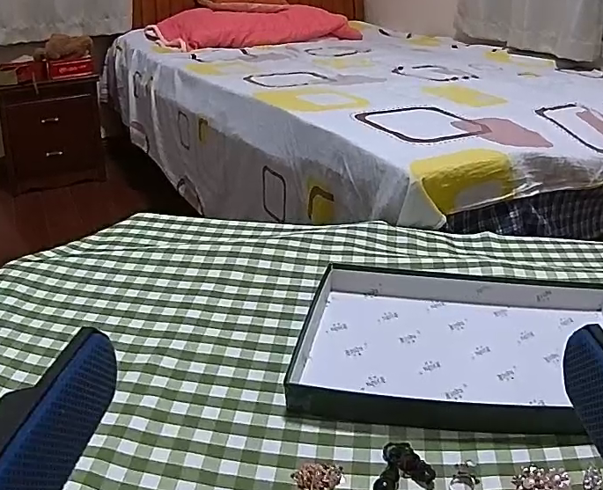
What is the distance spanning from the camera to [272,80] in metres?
1.431

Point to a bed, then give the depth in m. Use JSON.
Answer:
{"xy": [393, 124], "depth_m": 1.004}

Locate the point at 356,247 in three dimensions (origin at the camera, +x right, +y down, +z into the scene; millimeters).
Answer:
(71, 4, 708)

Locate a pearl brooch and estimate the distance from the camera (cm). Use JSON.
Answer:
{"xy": [540, 489], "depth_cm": 34.3}

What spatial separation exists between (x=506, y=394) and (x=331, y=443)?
0.166 m

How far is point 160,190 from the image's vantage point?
2.163 m

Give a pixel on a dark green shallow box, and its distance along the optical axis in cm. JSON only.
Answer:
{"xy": [459, 412], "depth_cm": 40.8}

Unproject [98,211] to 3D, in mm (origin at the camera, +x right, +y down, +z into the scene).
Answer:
(-784, -114, 1985)

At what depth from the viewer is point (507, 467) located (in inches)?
14.96

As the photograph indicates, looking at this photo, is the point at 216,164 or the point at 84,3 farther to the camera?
the point at 84,3

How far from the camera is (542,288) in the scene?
56.4cm

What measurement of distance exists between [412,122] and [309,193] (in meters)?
0.246

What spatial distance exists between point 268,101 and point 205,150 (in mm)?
350

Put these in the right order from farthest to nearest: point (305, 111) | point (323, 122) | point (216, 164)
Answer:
point (216, 164)
point (305, 111)
point (323, 122)

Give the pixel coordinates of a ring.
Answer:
[461,480]

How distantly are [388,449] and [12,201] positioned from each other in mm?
2111

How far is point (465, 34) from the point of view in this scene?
2.288 metres

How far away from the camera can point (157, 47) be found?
81.19 inches

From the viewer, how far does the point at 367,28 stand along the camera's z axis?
2.709 metres

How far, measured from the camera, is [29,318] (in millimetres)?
554

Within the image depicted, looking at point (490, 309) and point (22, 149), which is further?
point (22, 149)

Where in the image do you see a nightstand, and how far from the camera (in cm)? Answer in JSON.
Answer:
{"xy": [50, 133], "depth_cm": 206.9}
